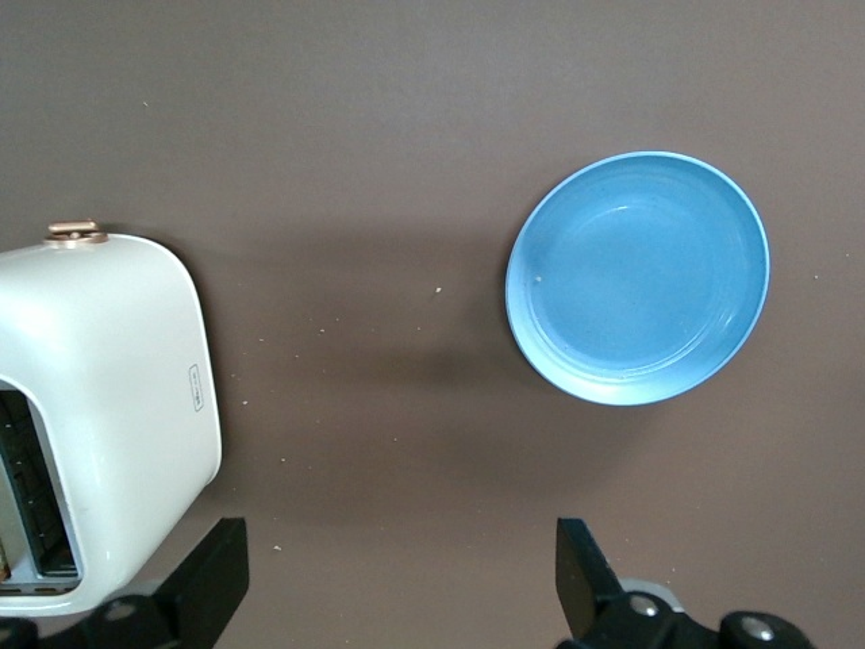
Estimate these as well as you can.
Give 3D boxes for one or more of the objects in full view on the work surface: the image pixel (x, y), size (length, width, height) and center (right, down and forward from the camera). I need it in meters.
blue plate: [641, 275], [0.192, 0.191, 0.024], [0.156, -0.032, 0.410] m

